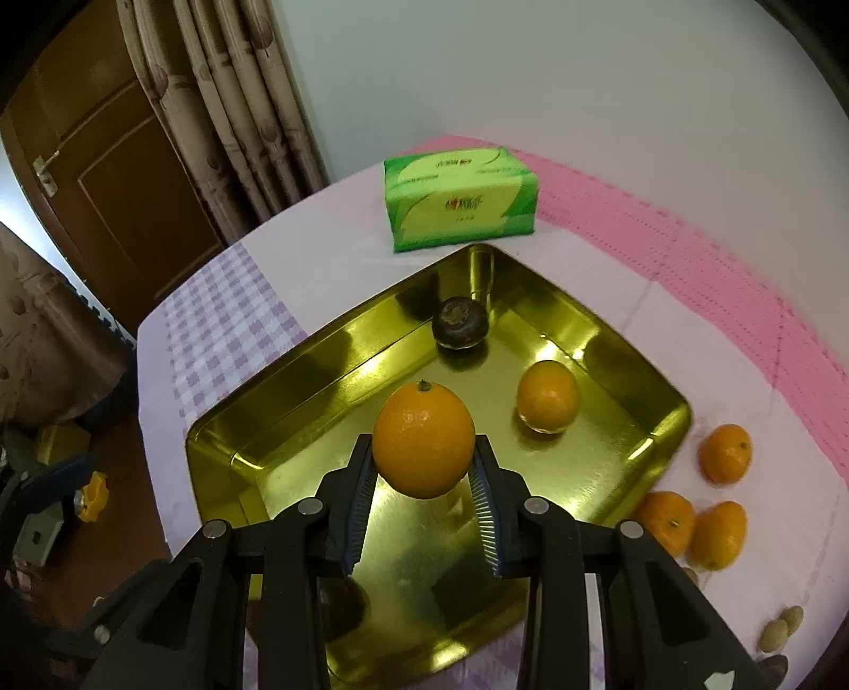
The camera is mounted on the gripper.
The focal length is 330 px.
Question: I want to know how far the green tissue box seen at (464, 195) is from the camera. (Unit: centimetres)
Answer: roughly 24.4cm

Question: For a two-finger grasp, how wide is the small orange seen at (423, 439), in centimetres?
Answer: roughly 3.3cm

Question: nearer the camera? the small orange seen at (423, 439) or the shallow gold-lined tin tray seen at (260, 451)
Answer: the small orange

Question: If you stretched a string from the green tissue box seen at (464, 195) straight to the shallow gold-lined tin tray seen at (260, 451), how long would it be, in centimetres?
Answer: roughly 24.9cm

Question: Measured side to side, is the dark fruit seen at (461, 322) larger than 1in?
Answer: yes

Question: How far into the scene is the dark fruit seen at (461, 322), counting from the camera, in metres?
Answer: roughly 0.203m

